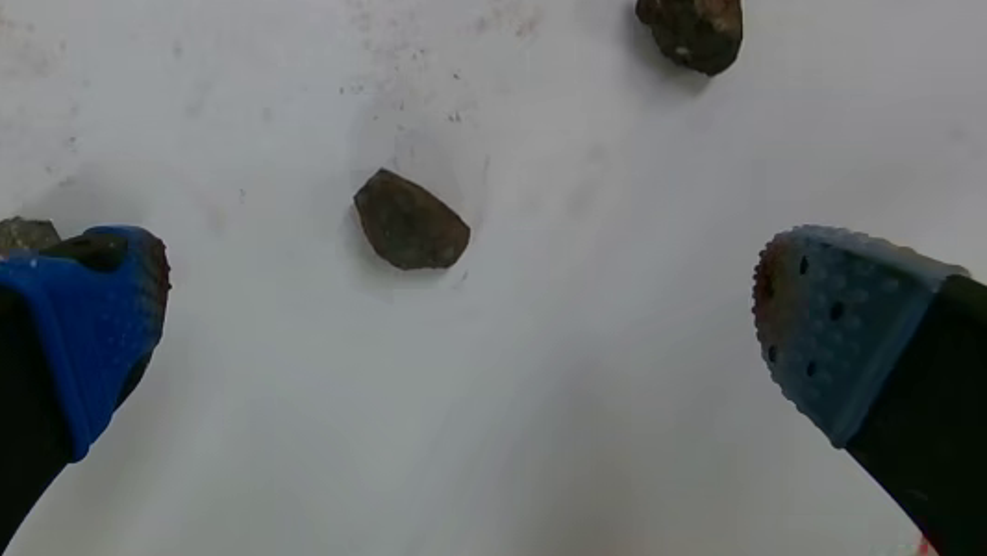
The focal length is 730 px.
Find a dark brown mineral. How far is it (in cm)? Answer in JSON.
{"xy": [693, 17], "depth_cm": 16.4}
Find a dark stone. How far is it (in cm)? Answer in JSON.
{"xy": [413, 230], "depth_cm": 16.8}
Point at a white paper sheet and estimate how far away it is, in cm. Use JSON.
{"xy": [371, 479], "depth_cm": 19.2}
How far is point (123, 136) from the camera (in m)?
0.173
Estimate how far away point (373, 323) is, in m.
0.186
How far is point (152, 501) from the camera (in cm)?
18.6
